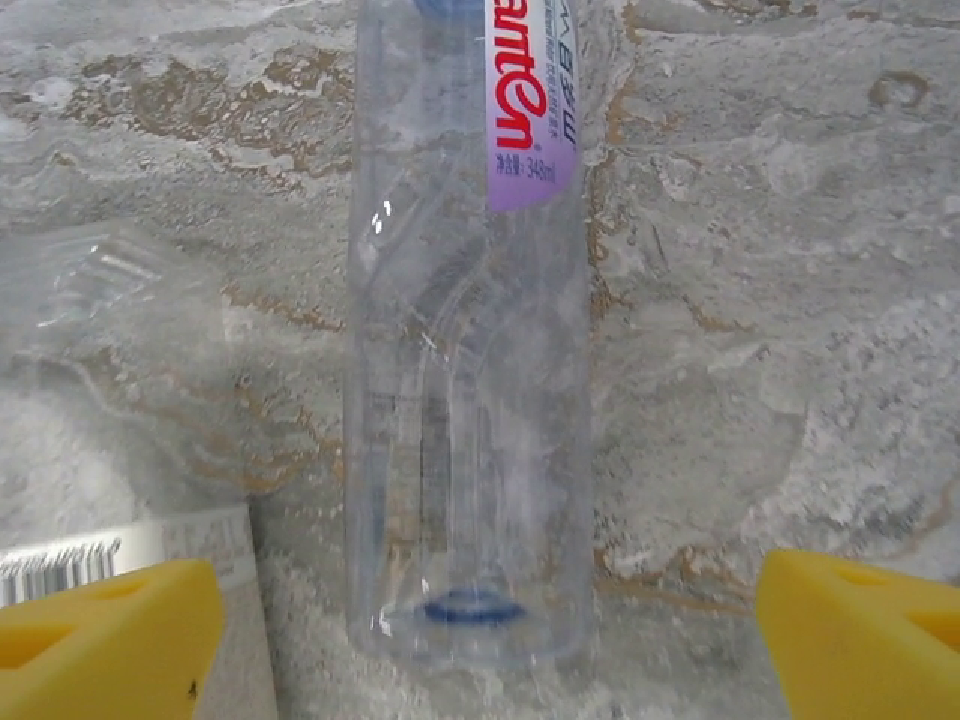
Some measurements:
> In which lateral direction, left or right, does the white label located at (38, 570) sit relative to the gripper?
left
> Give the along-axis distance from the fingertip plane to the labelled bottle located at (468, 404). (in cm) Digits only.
3.0
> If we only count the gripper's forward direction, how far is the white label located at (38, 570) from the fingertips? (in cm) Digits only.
1.9
